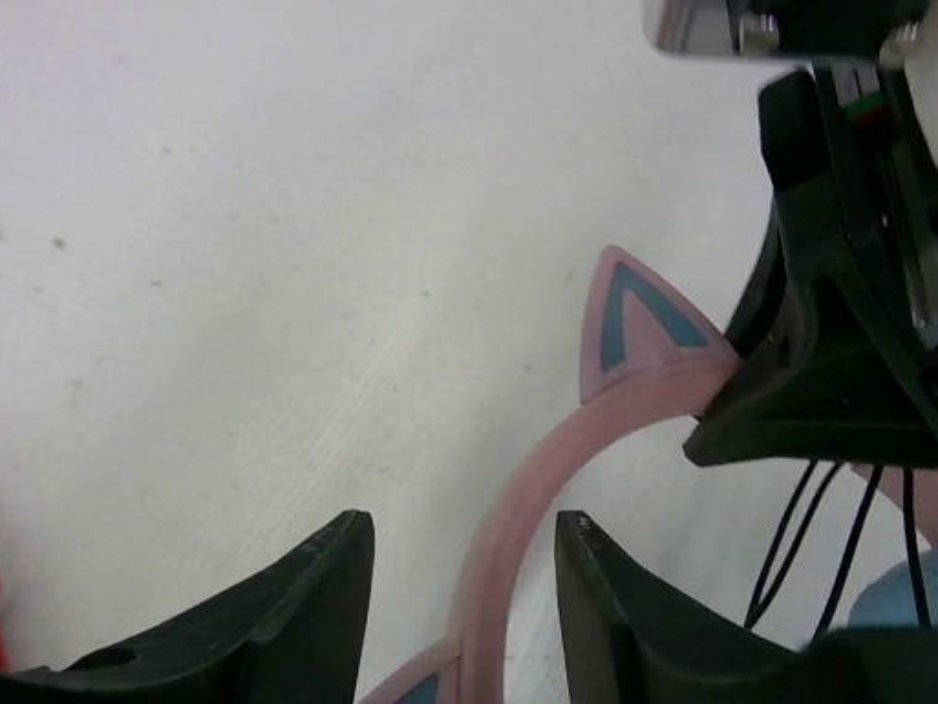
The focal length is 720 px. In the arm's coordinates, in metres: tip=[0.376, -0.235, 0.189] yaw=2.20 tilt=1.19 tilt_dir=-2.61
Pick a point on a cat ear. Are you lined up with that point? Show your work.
Cat ear: pixel (640, 326)
Spot straight below the gripper: (390, 598)
Error right in the picture ≈ 0.058 m
Error up in the picture ≈ 0.066 m
Picture right, in the arm's axes = (cos(yaw), sin(yaw)) = (cos(2.20), sin(2.20)) = (-0.589, 0.808)
Picture up, in the arm's axes = (-sin(yaw), cos(yaw)) = (-0.808, -0.589)
Move = error right · picture right + error up · picture up = 0.058 · (-0.589, 0.808) + 0.066 · (-0.808, -0.589) = (-0.087, 0.008) m
New position = tip + move = (0.376, -0.235) + (-0.087, 0.008) = (0.289, -0.227) m
Distance to move = √((-0.087)² + 0.008²) = 0.087 m
Lined up (within 0.02 m)? 0.087 ≥ 0.02, so no
